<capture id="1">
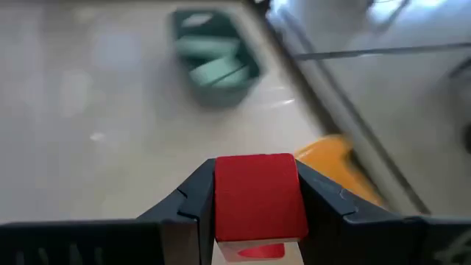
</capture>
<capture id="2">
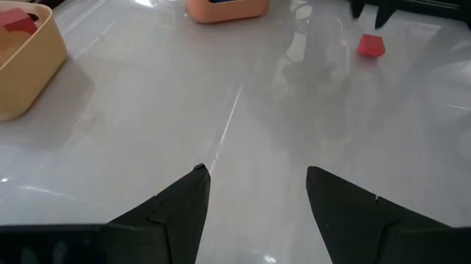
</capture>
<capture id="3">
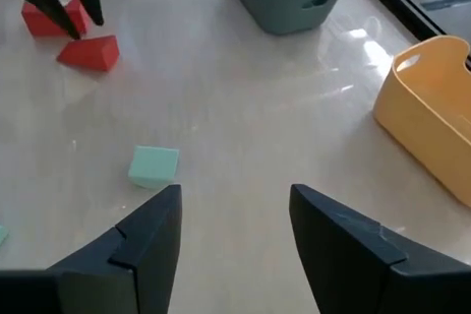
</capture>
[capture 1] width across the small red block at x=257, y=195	3 cm
